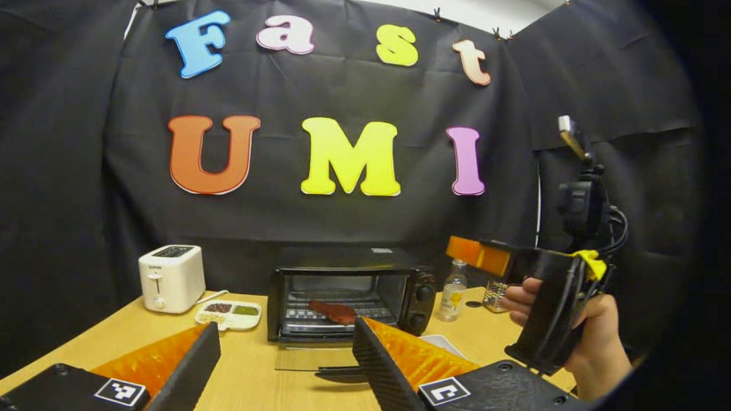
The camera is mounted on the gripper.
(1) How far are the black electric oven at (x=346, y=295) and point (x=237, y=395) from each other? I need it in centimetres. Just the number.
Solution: 41.4
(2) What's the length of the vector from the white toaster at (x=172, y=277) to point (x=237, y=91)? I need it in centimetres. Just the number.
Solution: 69.6
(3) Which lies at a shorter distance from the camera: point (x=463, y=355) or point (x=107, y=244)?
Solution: point (x=463, y=355)
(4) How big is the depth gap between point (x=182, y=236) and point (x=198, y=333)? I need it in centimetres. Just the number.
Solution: 62.0
